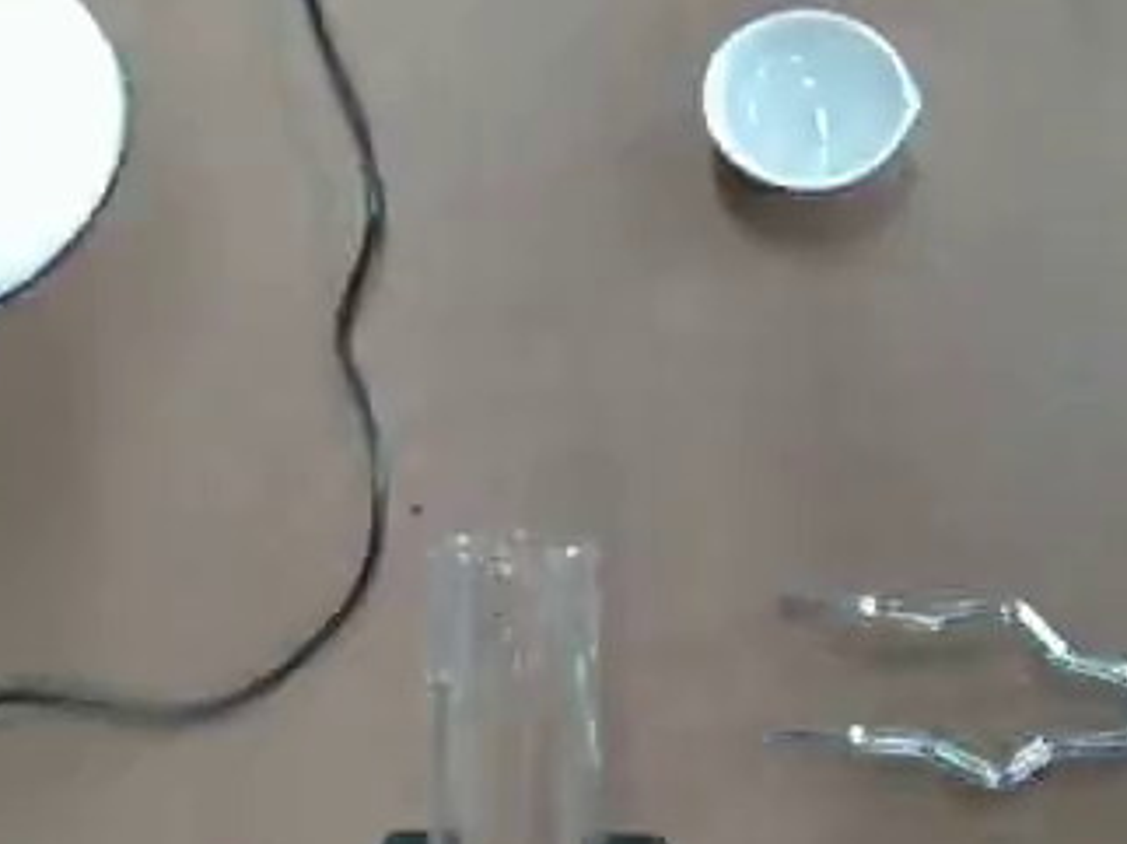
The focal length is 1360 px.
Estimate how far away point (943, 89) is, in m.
0.463
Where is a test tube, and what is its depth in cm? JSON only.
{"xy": [512, 600], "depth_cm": 13.5}
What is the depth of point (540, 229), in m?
0.449
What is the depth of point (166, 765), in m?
0.400
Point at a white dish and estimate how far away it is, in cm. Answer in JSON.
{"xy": [810, 96], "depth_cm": 44.0}
